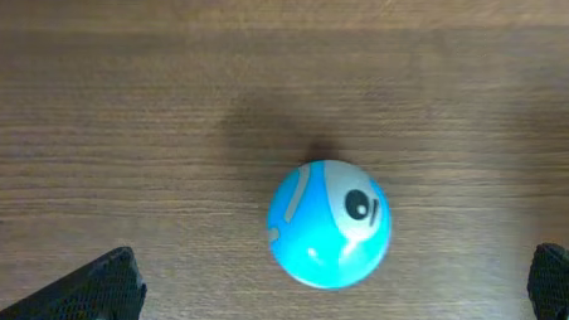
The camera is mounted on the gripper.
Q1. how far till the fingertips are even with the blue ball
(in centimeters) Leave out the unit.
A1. 7.0

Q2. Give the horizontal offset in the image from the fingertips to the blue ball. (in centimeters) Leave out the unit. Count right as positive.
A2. -0.4

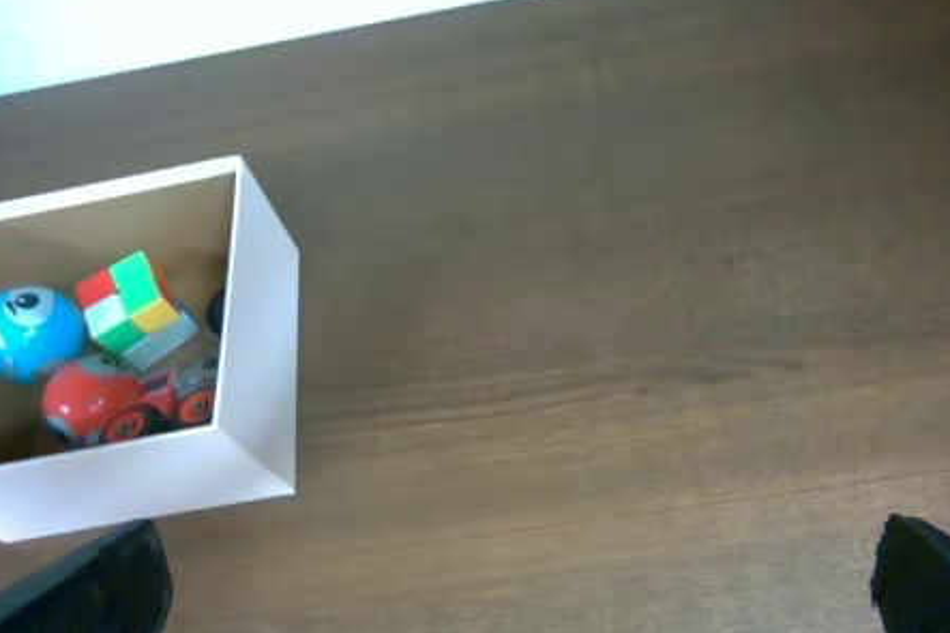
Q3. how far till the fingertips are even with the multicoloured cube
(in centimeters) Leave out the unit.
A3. 33.3

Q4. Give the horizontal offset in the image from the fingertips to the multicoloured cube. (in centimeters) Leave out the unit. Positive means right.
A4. -24.0

